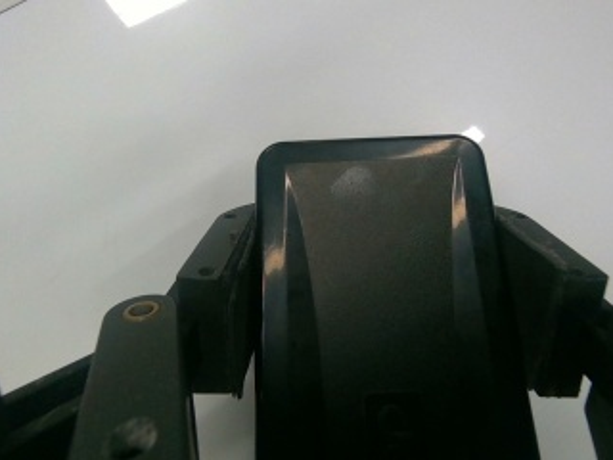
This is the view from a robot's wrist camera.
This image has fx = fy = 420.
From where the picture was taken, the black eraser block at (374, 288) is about seventy-seven millimetres away.
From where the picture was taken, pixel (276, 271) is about seventy-nine millimetres away.
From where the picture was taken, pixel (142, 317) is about sixty-seven millimetres away.
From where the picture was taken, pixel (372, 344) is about seventy-five millimetres away.
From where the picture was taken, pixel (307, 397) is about seventy-three millimetres away.
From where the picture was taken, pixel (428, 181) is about eighty-two millimetres away.
